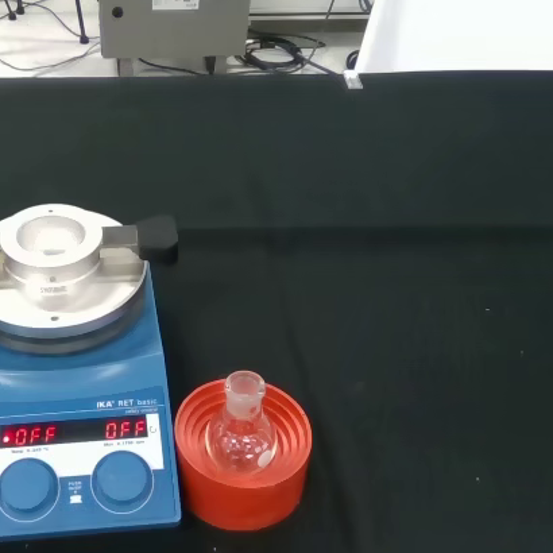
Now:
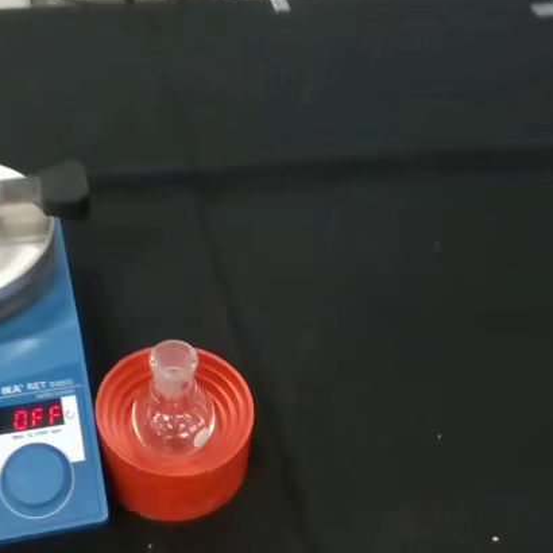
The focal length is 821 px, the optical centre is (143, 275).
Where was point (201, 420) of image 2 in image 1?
[265, 443]
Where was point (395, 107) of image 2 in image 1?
[456, 183]
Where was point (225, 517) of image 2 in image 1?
[282, 530]
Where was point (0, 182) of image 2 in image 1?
[104, 229]
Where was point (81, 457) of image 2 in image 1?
[160, 466]
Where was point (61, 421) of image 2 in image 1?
[145, 434]
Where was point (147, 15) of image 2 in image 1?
[227, 90]
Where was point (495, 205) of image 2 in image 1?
[544, 278]
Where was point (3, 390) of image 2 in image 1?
[98, 404]
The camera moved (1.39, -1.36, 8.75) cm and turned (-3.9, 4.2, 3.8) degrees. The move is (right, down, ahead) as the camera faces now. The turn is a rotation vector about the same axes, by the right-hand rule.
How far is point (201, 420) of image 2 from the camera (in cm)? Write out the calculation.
In image 1: (265, 443)
Lens distortion: small
With the camera's turn undone = (265, 443) rotated by (3.9, -4.2, -3.8) degrees = (212, 378)
Parallax in y = 378 - 420 = -42 px
Pixels from centre = 378 - 275 = 103 px
Depth = (focal length * move down - pixels from centre * move ahead) / parallax = (821 * (-1.36) - 103 * 8.75) / (-42) = (-1116.56 - 901.25) / (-42) = -2017.81 / (-42) = 48.0 cm
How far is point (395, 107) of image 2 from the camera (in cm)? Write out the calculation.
In image 1: (456, 183)
Lens distortion: small
With the camera's turn undone = (456, 183) rotated by (3.9, -4.2, -3.8) degrees = (383, 110)
Parallax in x = 383 - 395 = -12 px
Pixels from centre = 383 - 143 = 240 px
Depth = (focal length * move right - pixels from centre * move ahead) / parallax = (821 * 1.39 - 240 * 8.75) / (-12) = (1141.19 - 2100) / (-12) = -958.81 / (-12) = 79.9 cm
